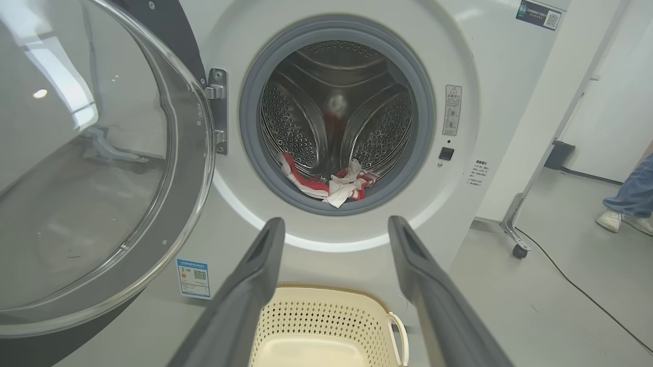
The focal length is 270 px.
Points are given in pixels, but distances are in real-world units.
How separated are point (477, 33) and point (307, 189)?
33.6 centimetres

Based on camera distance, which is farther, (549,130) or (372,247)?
(549,130)

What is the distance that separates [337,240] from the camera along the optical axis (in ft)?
1.634

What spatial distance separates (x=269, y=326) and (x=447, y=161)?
456 millimetres

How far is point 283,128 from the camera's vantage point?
472mm

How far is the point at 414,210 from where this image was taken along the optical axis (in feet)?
1.549

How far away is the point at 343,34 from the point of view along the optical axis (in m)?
0.362

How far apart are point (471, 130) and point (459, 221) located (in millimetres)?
162

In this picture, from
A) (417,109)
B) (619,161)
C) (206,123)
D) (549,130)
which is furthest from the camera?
(619,161)

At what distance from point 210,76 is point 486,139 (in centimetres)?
41.4

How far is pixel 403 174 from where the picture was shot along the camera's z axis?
458 millimetres

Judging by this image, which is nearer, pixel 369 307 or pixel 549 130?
pixel 369 307

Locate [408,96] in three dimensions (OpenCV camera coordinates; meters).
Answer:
(0.130, -0.136, 0.419)

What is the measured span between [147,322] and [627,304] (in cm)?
141.8

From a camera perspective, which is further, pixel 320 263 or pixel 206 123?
pixel 320 263

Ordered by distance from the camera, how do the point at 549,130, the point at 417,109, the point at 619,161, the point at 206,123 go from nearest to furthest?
the point at 206,123 < the point at 417,109 < the point at 549,130 < the point at 619,161

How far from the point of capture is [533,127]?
2.996 feet

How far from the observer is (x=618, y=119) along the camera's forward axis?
84.85 inches

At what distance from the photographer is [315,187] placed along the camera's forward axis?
0.478 m

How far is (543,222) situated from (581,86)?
733mm

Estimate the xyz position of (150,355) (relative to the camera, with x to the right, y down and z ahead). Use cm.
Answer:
(-29.3, 28.6, 42.2)

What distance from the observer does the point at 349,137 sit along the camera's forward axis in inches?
18.92

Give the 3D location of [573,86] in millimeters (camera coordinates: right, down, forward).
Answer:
(808, -320, 831)
